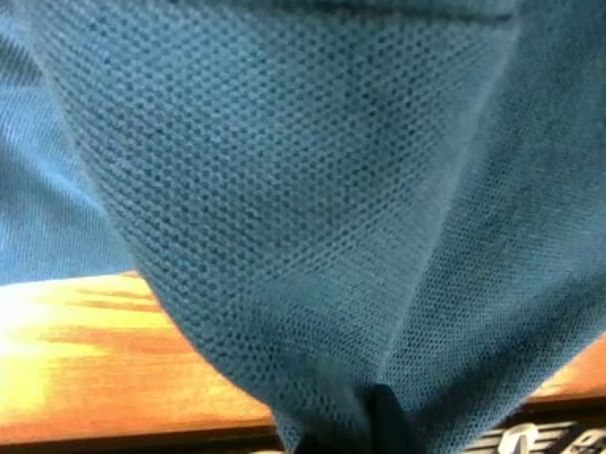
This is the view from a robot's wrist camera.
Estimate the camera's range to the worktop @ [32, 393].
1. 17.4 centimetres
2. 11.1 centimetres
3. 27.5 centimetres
3.

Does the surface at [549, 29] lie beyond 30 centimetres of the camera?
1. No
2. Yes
1.

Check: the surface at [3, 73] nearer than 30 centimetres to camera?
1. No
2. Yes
2.

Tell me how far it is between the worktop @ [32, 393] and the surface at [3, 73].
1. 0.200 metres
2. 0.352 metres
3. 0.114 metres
1.

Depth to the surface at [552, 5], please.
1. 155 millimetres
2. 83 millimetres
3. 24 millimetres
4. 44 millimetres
1.

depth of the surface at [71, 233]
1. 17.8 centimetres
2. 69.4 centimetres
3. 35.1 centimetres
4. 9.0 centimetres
1.

